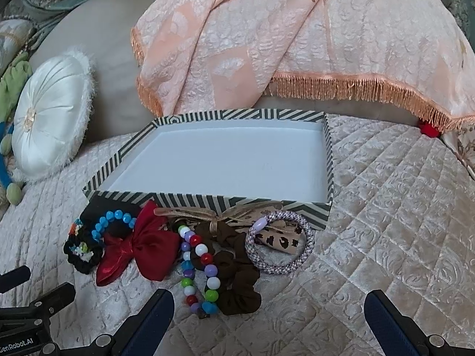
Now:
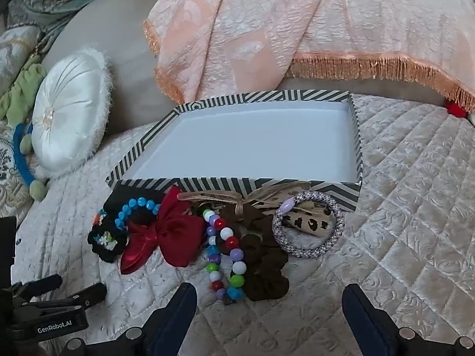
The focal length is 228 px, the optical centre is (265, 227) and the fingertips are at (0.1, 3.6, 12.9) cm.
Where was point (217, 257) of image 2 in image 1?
[191, 272]
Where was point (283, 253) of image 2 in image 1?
[255, 270]
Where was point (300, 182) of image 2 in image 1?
[272, 202]
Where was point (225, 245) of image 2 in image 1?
[200, 260]
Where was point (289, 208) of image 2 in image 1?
[262, 226]
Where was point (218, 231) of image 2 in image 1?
[192, 247]
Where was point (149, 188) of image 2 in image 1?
[125, 201]
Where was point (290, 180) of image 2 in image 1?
[263, 199]
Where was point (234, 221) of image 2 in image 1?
[208, 238]
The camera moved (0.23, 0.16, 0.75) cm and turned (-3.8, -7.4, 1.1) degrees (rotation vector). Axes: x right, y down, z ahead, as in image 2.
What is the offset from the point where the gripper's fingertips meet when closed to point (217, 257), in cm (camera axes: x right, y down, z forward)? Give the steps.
Same point in image 1: (191, 272)
Lens distortion: small
Without the rotation = (191, 272) rotated by (3.8, 7.4, -1.1) degrees = (224, 256)
Disparity in x = 224 - 217 = 7 px, too small to triangulate
Depth by eye: about 18.8 cm
Right of the camera = (x - centre x) * depth / focal length = (217 - 265) * 18.8 / 228 = -4.0 cm
Down from the camera = (y - centre y) * depth / focal length = (257 - 227) * 18.8 / 228 = 2.5 cm
Offset = (right, down, depth) - fingertips = (-4.0, 2.5, 18.8) - (0.1, 3.6, 12.9) = (-4.1, -1.1, 5.9) cm
Between the fingers? no
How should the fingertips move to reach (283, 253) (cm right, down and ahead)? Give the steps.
Same point in image 1: (255, 270)
Lens distortion: small
Without the rotation = (255, 270) rotated by (3.8, 7.4, -1.1) degrees = (285, 254)
Disparity in x = 285 - 283 = 2 px, too small to triangulate
Depth by eye: about 16.9 cm
Right of the camera = (x - centre x) * depth / focal length = (283 - 265) * 16.9 / 228 = 1.3 cm
Down from the camera = (y - centre y) * depth / focal length = (253 - 227) * 16.9 / 228 = 1.9 cm
Offset = (right, down, depth) - fingertips = (1.3, 1.9, 16.9) - (0.1, 3.6, 12.9) = (1.2, -1.7, 4.0) cm
Between the fingers? no
